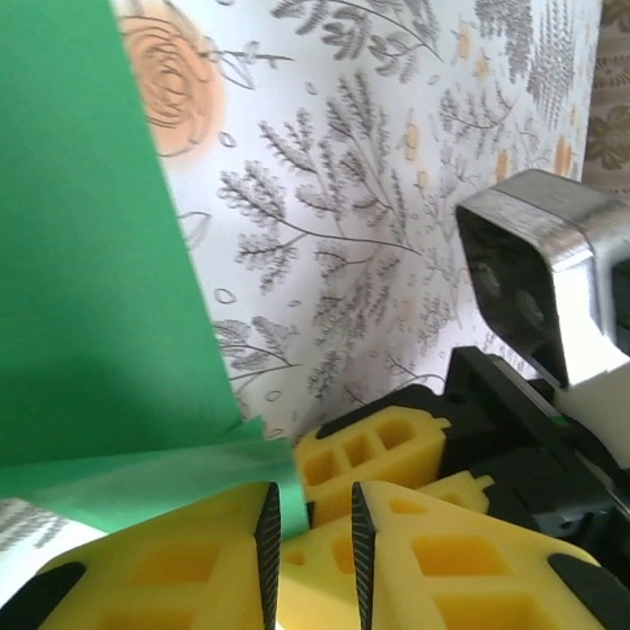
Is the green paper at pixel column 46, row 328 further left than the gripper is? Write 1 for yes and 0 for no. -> 1
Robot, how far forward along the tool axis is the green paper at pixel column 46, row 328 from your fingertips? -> Approximately 1.1 centimeters
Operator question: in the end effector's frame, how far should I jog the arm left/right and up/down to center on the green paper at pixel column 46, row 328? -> Left: 4.8 centimeters, up: 3.0 centimeters
